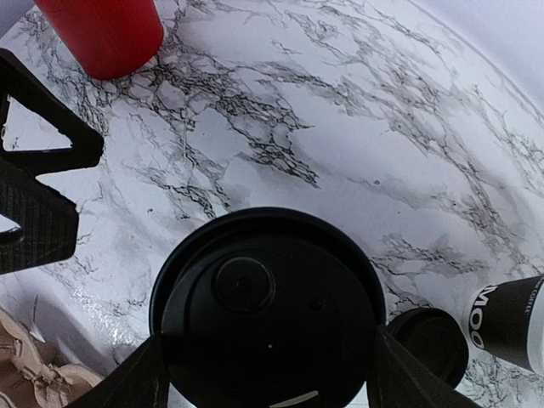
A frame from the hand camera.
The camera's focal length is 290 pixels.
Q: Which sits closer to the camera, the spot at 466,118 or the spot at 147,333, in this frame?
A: I'd say the spot at 147,333.
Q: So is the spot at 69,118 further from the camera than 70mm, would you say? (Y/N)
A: Y.
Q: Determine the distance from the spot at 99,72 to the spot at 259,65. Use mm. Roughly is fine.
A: roughly 171mm
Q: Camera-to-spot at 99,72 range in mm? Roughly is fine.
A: It's about 258mm away.
